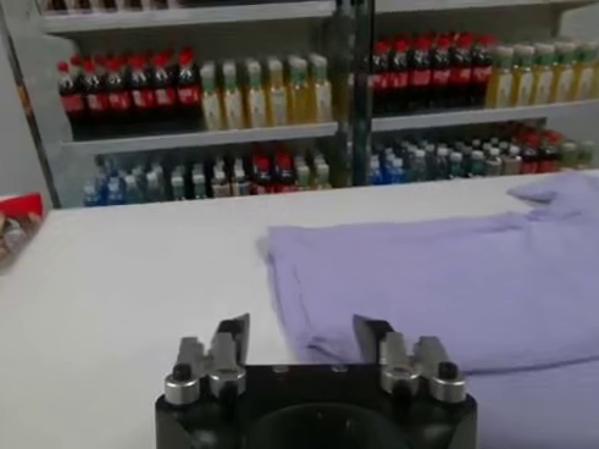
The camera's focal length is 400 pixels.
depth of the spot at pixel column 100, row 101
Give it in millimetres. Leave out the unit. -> 1209
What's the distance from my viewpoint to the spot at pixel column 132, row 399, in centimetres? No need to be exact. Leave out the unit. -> 27
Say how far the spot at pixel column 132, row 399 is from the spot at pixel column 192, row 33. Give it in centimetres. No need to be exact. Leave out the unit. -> 145
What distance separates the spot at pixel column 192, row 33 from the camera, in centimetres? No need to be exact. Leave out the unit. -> 144
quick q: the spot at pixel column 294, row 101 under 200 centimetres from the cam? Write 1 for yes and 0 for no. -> 1
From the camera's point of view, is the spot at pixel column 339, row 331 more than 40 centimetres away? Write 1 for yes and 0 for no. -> 0
